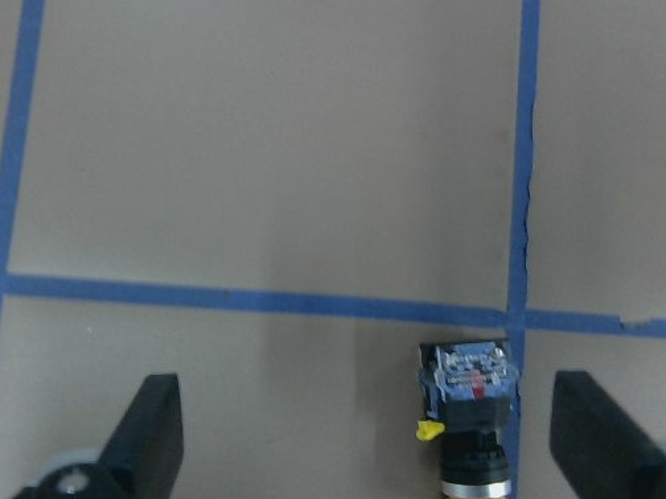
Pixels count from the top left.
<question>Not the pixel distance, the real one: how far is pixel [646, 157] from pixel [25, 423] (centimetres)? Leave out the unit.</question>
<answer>32.0</answer>
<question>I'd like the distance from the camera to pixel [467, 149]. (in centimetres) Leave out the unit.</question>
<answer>30.3</answer>
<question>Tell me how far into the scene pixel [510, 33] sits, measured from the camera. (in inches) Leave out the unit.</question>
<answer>12.3</answer>
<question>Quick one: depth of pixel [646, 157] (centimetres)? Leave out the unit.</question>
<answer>31.7</answer>
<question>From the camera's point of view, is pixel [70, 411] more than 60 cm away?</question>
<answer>No</answer>
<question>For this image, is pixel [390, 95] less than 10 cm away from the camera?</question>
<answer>No</answer>
